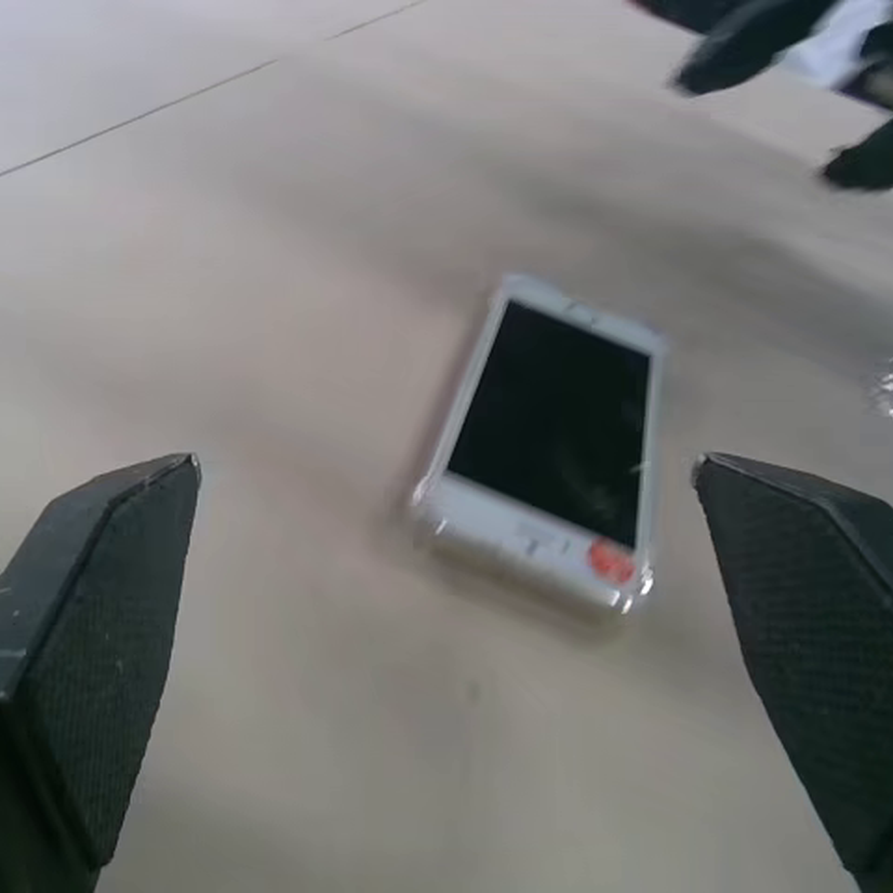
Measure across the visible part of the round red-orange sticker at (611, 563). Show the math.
Physical span ~ 1.1 cm
Edge pixels: (592, 547), (629, 578)
Span in pixels = sqrt((629 - 592)**2 + (578 - 547)**2) = 48 px
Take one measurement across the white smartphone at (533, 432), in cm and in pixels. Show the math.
Physical span ~ 5.8 cm
Edge pixels: (454, 400), (656, 482)
Span in pixels = sqrt((656 - 454)**2 + (482 - 400)**2) = 218 px
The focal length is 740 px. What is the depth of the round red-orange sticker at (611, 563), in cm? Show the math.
Distance = focal length * physical span / span in pixels = 740 * 1.1 / 48 = 17.0 cm
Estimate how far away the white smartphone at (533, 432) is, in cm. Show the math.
Distance = focal length * physical span / span in pixels = 740 * 5.8 / 218 = 19.7 cm
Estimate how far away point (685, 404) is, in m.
0.230
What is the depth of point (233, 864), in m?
0.101
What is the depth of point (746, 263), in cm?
31.2
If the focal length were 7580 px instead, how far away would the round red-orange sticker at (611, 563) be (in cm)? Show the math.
Distance = focal length * physical span / span in pixels = 7580 * 1.1 / 48 = 173.7 cm
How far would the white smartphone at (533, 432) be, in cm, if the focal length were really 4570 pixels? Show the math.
Distance = focal length * physical span / span in pixels = 4570 * 5.8 / 218 = 121.6 cm
